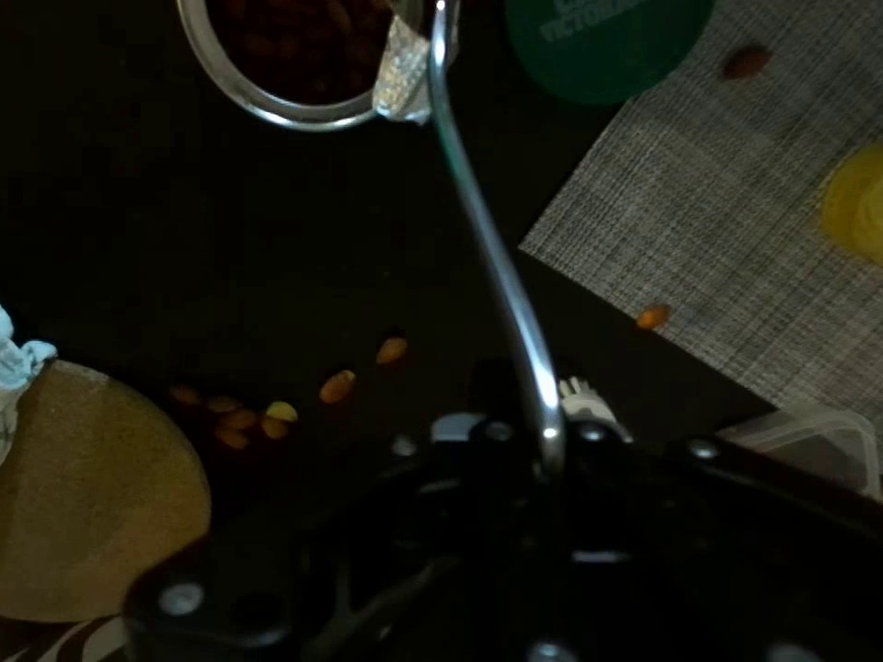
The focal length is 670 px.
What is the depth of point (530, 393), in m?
0.144
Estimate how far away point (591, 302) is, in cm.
35.0
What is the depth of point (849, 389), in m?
0.386
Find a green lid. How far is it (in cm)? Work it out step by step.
Location: (599, 47)
Endpoints: (516, 52), (688, 52)
Apparent size = 688 − 516 = 172 px
Physical size ≈ 7.4 cm
Distance = focal length × physical size ÷ apparent size = 670 × 7.4 ÷ 172 = 28.8 cm
